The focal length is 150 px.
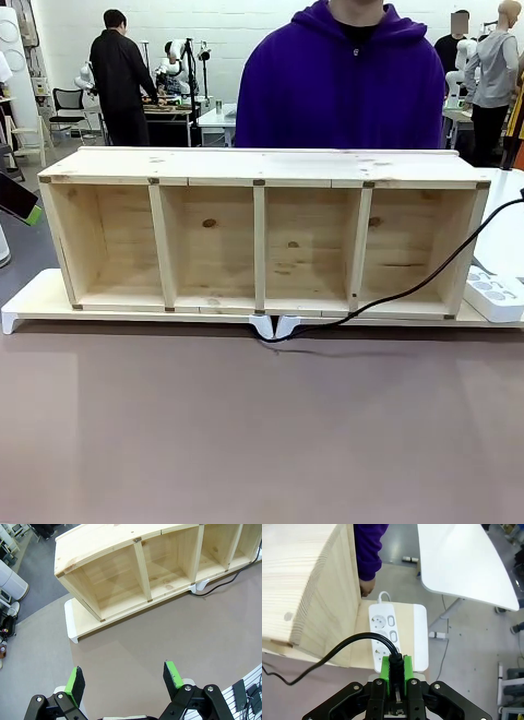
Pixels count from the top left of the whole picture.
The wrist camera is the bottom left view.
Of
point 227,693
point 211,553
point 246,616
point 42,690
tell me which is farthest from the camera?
point 42,690

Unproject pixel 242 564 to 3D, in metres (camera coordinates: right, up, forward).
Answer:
(0.517, 0.277, 0.510)

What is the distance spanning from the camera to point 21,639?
1.436 m

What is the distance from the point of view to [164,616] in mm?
570

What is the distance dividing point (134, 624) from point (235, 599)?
1.500 ft

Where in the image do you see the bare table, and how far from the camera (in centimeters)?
(172, 646), 51.8 centimeters

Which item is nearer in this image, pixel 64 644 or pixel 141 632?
pixel 141 632

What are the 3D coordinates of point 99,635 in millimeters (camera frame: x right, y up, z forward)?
(-128, -47, 599)

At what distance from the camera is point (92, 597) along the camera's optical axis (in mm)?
511

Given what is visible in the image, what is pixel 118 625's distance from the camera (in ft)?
1.957

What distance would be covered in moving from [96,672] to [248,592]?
749mm

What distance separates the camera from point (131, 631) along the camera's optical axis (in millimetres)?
574

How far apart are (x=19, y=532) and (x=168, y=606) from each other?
506.0cm

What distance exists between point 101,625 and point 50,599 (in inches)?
53.02

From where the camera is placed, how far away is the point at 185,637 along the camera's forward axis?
520 mm

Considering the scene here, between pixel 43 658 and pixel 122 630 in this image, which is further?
pixel 43 658

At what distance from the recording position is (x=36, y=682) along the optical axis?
117.7 centimetres

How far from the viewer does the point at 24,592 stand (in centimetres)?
171.4
